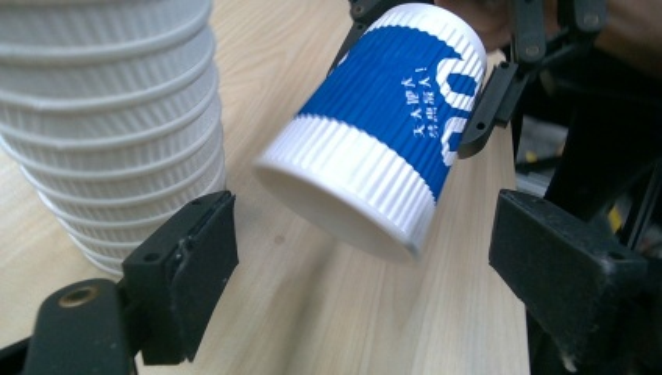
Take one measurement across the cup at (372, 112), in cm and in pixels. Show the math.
Actual span ≈ 5.7 cm
Opposite edges: (322, 83), (453, 159)
Span in pixels = √((453 - 322)² + (159 - 83)²) = 151 px
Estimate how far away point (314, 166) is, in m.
0.11
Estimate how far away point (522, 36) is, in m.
0.14
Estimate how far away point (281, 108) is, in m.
0.28
